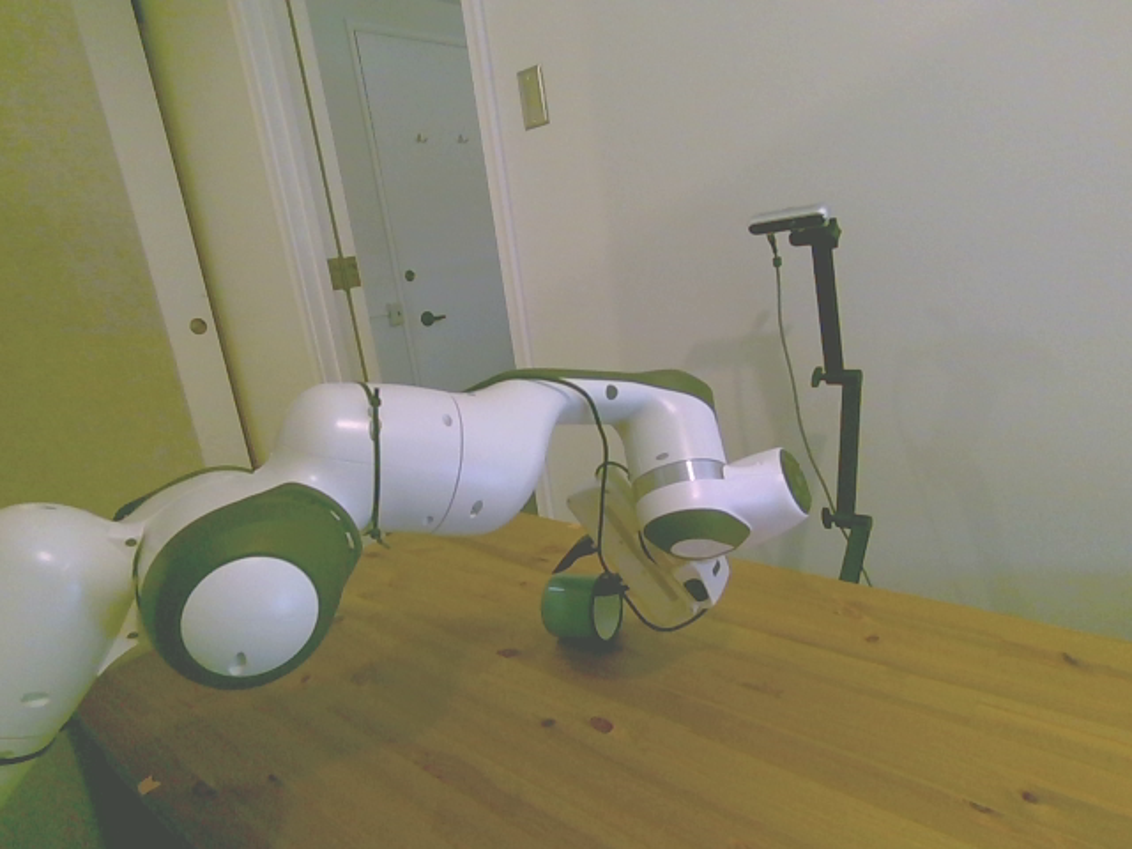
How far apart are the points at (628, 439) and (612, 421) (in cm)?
2.3
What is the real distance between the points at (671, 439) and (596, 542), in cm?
23.1
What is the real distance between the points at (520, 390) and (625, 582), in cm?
37.0
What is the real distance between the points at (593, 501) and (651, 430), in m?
0.171
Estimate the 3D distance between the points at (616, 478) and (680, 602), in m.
0.160
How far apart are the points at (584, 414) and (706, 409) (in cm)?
12.6
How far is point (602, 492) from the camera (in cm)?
78.3
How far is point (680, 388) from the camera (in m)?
0.668
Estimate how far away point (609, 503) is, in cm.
78.8
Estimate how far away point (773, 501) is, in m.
0.647
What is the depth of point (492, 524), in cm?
50.2
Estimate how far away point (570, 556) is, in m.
0.861
